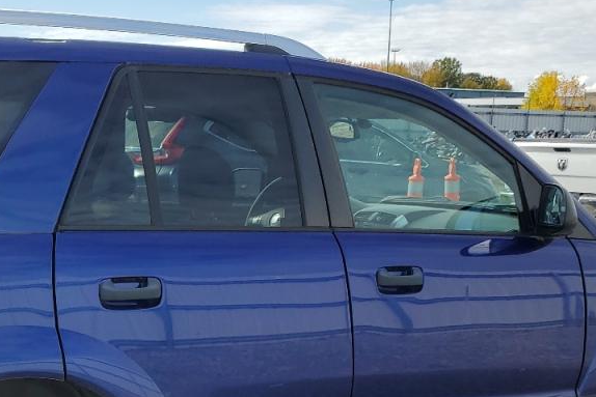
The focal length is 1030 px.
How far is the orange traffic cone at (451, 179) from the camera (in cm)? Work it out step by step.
Opposite edges: (453, 156), (452, 202)
Actual span ≈ 17.5 cm
Span in the image = √((453 - 452)² + (202 - 156)²) = 46 px
Distance = focal length × actual span / span in the image = 1030 × 17.5 / 46 = 391.8 cm
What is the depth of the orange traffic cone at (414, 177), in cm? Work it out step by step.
Opposite edges: (418, 156), (413, 198)
Actual span ≈ 16.4 cm
Span in the image = √((418 - 413)² + (198 - 156)²) = 42 px
Distance = focal length × actual span / span in the image = 1030 × 16.4 / 42 = 402.2 cm
